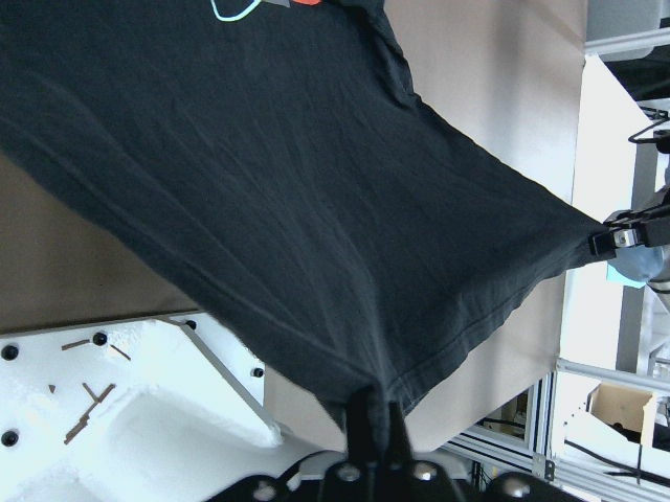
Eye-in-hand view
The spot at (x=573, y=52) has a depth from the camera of 112.7 cm.
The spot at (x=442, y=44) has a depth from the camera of 69.4 cm.
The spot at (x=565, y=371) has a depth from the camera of 110.1 cm.
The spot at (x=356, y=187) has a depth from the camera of 46.4 cm.
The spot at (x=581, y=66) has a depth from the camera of 117.3 cm.
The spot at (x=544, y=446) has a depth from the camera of 104.8 cm.
